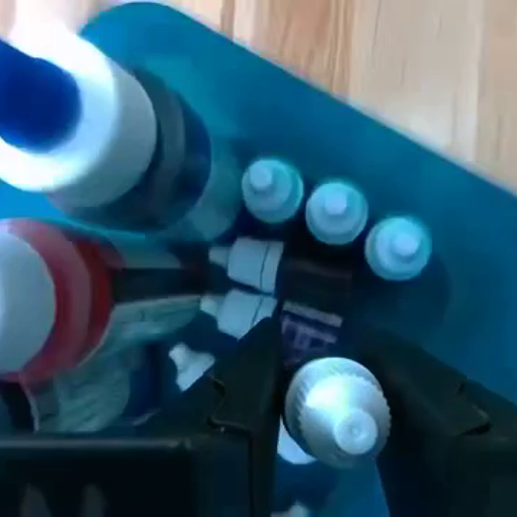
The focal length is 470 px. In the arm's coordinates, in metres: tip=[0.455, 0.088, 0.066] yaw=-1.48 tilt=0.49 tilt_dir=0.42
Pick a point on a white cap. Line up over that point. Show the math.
White cap: at (329, 387)
Spot straight below the gripper: (329, 343)
Offset right in the picture: about 0.003 m
Offset up in the picture: about -0.004 m
Picture right, in the arm's axes = (cos(yaw), sin(yaw)) = (cos(-1.48), sin(-1.48)) = (0.091, -0.996)
Picture up, in the arm's axes = (-sin(yaw), cos(yaw)) = (0.996, 0.091)
Move = offset right * picture right + offset up * picture up = 0.003 * (0.091, -0.996) + (-0.004) * (0.996, 0.091) = (-0.004, -0.003) m
Goal = tip + move = (0.455, 0.088) + (-0.004, -0.003) = (0.451, 0.085) m
Distance to move = sqrt((-0.004)^2 + (-0.003)^2) = 0.005 m
Lined up before moving (within 0.02 m)? 0.005 < 0.02, so yes
